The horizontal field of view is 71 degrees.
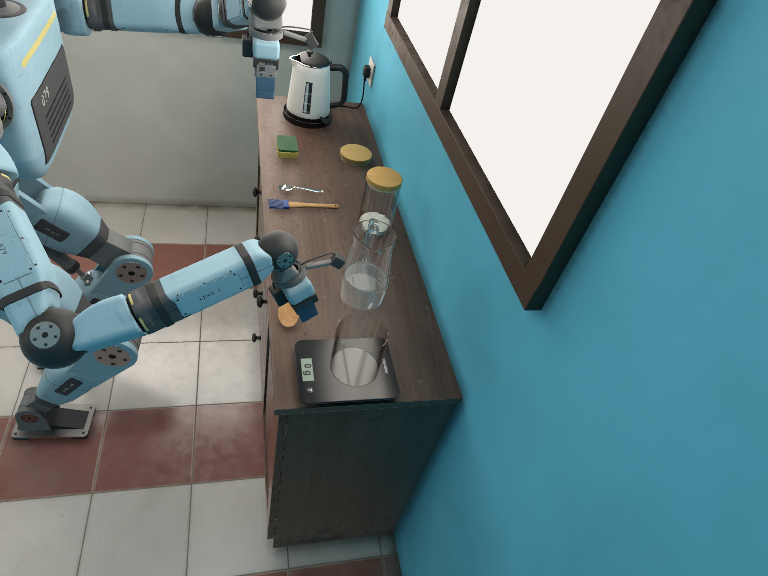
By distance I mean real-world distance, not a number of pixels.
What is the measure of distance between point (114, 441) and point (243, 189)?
1.40 m

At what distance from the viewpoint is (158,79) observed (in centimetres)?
228.6

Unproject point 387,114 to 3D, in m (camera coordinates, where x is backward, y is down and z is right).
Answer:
(-1.824, -0.589, 0.012)

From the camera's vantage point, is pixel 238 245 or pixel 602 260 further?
pixel 238 245

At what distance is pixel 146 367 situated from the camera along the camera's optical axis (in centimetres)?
203.5

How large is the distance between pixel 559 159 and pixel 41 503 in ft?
5.77

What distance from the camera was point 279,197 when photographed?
5.300 feet

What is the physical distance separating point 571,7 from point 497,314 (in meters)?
0.54

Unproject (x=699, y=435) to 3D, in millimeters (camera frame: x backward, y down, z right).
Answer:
(-596, 164, 350)

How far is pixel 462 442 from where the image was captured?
4.017ft

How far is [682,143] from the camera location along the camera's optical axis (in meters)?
0.62

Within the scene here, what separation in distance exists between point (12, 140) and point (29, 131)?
1.40 inches

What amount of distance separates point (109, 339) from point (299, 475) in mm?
647

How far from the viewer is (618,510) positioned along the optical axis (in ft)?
2.37

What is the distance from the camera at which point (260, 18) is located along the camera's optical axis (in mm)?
1104

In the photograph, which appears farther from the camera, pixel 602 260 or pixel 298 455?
pixel 298 455

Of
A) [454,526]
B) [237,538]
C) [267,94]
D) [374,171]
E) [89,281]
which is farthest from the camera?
[89,281]

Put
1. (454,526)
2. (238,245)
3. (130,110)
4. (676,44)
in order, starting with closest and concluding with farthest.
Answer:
(676,44)
(238,245)
(454,526)
(130,110)

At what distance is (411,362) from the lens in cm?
125.9

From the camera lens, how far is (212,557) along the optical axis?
161.6cm

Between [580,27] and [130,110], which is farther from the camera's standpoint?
[130,110]

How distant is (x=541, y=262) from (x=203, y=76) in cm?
198.8

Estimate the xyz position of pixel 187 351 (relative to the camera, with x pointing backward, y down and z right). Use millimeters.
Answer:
(-2121, 251, -776)
